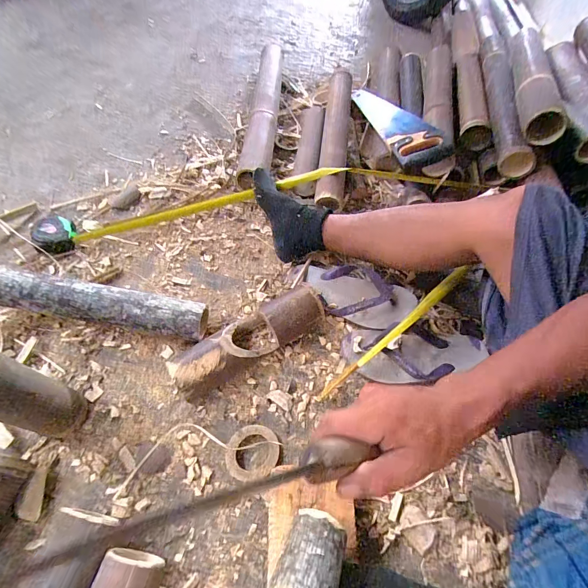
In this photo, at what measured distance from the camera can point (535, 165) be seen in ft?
2.262

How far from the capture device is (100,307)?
56.7 centimetres

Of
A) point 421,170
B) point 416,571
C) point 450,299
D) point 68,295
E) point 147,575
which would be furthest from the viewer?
point 421,170

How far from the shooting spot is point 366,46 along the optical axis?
1.291 meters

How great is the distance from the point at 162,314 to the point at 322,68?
41.99 inches

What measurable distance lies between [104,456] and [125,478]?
0.160 ft

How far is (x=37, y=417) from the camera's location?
1.466ft

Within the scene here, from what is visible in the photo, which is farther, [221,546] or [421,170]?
[421,170]

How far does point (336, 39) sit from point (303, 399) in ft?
4.379

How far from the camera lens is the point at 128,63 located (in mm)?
1026

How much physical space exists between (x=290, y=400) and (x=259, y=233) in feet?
1.241

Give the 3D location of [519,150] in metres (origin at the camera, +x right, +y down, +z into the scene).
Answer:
(0.444, -0.282, 0.669)

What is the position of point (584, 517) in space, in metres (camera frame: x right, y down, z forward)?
(0.343, 0.263, 0.401)

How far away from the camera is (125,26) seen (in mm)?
1163

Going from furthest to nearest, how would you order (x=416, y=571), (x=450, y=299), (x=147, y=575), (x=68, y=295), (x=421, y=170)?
1. (x=421, y=170)
2. (x=450, y=299)
3. (x=68, y=295)
4. (x=416, y=571)
5. (x=147, y=575)

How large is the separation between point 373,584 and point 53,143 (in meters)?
1.123

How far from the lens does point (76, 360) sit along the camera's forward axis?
0.592m

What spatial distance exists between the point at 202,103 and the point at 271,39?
475mm

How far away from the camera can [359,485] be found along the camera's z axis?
255 mm

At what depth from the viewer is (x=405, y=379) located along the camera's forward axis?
58.7 cm

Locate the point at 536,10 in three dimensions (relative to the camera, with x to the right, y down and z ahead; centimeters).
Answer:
(90.0, -105.1, 126.0)

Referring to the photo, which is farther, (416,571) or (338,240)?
(338,240)

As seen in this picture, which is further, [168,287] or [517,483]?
[168,287]
